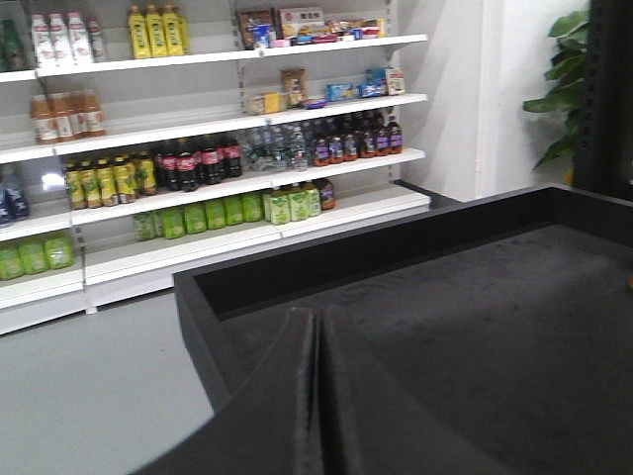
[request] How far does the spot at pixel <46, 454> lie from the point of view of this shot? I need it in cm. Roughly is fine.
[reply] 139 cm
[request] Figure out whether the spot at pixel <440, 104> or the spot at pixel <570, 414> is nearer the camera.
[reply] The spot at pixel <570, 414>
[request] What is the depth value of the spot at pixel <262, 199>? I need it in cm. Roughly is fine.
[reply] 252 cm
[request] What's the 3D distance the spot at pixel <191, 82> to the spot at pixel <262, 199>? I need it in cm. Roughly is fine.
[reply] 66 cm
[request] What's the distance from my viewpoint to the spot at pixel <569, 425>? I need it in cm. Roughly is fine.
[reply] 48 cm
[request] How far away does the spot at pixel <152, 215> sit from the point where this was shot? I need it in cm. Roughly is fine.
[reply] 241 cm
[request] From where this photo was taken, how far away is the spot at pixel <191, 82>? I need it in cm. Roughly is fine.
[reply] 238 cm
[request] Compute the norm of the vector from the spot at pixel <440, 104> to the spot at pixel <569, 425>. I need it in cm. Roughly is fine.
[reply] 241 cm
